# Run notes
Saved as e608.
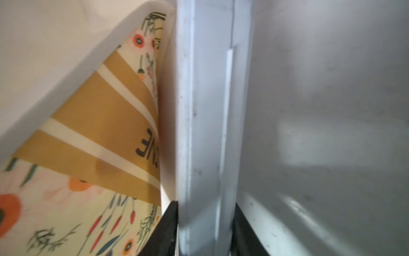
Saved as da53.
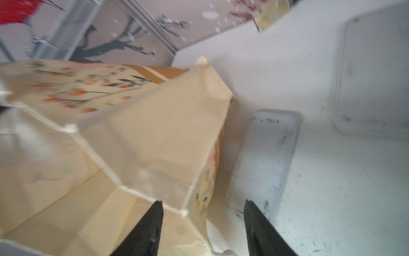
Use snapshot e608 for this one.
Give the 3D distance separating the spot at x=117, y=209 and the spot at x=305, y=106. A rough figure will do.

6 in

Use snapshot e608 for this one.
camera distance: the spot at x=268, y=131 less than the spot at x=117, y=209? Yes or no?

Yes

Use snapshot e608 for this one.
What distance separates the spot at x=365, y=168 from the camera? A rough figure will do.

2 in

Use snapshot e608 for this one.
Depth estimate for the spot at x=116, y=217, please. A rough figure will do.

5 in

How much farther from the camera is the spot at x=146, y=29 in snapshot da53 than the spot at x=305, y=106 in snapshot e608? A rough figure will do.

23 in

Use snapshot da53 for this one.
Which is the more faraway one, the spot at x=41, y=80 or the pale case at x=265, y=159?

The pale case at x=265, y=159

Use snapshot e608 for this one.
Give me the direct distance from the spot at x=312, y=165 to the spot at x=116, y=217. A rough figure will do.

6 in

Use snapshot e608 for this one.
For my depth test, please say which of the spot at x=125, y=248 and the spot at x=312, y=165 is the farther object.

The spot at x=125, y=248

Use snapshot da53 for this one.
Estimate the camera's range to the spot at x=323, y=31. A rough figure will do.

12 in

